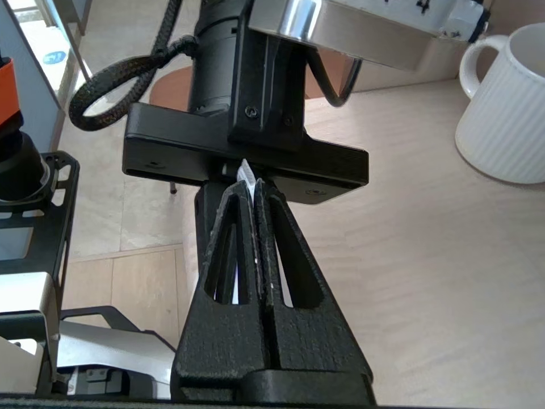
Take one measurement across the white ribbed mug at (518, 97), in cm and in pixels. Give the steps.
Physical size ≈ 12.3 cm
Endpoints: (518, 28), (518, 183)
Apparent size = 183 - 28 = 155 px
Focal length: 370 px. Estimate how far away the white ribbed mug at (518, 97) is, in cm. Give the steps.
Distance = focal length * physical size / apparent size = 370 * 12.3 / 155 = 29.4 cm
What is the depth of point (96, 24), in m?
2.29
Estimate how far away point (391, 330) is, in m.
0.25
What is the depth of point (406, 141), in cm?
35.6
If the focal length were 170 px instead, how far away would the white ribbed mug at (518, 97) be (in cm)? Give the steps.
Distance = focal length * physical size / apparent size = 170 * 12.3 / 155 = 13.5 cm
